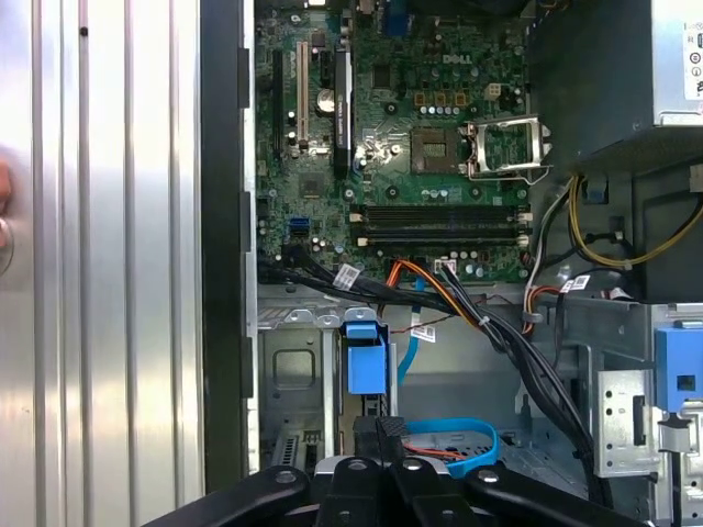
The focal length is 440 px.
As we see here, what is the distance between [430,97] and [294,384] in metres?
0.286

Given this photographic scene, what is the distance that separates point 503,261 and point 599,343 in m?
0.117

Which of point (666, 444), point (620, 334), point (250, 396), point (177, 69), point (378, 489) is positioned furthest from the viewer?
point (177, 69)

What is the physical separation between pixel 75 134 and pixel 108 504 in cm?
33.1

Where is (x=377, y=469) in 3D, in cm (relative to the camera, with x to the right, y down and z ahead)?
(0.7, 5.3, 11.6)

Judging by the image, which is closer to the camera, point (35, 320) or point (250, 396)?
point (250, 396)

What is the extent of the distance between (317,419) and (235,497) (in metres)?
0.301

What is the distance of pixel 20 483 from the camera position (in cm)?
37.5

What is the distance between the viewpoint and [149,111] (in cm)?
39.2

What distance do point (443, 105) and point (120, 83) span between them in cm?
29.2

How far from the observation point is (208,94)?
0.221m

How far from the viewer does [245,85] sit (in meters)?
0.227

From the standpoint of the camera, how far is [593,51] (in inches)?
12.21

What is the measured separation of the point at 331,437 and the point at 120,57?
37.9 centimetres

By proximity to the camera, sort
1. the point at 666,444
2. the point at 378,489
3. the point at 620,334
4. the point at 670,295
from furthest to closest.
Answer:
1. the point at 670,295
2. the point at 620,334
3. the point at 666,444
4. the point at 378,489

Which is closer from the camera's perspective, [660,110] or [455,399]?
[660,110]

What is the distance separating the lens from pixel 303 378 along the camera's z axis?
393 millimetres

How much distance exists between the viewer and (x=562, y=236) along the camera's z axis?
0.405 m

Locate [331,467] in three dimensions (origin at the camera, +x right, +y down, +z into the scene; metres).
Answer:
(-0.005, 0.054, 0.120)

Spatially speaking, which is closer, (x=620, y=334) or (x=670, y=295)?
(x=620, y=334)

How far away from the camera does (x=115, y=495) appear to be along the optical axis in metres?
0.381

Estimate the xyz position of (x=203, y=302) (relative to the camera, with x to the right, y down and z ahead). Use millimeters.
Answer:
(-73, 16, 219)

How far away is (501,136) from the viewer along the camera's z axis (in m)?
0.393
